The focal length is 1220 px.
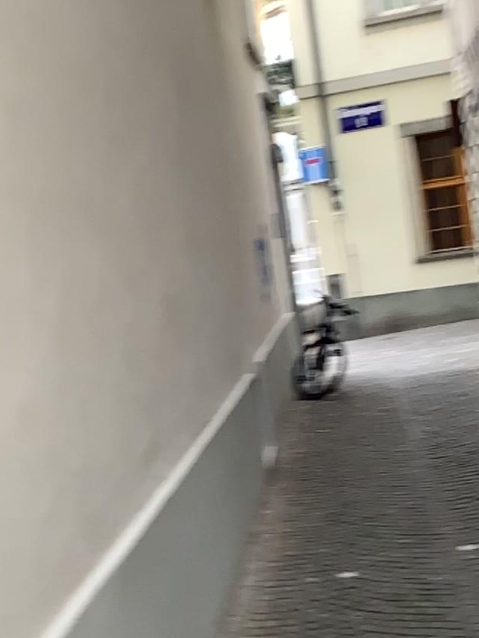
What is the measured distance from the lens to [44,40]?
3251 mm

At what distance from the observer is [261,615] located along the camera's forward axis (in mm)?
4864

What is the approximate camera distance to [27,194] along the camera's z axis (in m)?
2.92

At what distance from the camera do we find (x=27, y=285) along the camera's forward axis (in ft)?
9.31

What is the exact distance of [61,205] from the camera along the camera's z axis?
3.26 m

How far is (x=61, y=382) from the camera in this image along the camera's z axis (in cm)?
306

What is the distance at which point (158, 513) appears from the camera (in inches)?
155

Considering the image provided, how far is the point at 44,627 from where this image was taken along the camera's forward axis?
8.57 feet
